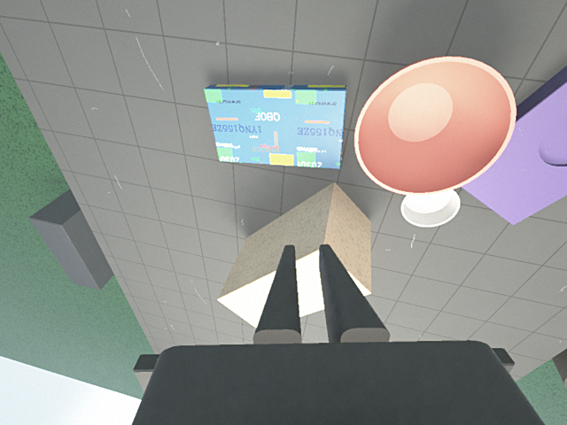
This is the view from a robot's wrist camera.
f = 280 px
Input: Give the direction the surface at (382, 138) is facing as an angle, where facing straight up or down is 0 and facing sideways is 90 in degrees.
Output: 50
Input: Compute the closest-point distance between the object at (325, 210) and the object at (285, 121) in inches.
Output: 0.9
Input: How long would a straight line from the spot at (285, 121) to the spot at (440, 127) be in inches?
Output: 5.2
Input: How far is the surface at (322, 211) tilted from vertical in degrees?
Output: 0
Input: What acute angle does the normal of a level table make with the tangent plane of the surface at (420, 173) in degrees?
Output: 26
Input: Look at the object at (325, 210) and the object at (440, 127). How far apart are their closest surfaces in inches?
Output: 1.9
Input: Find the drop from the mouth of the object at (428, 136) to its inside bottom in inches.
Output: 1.8
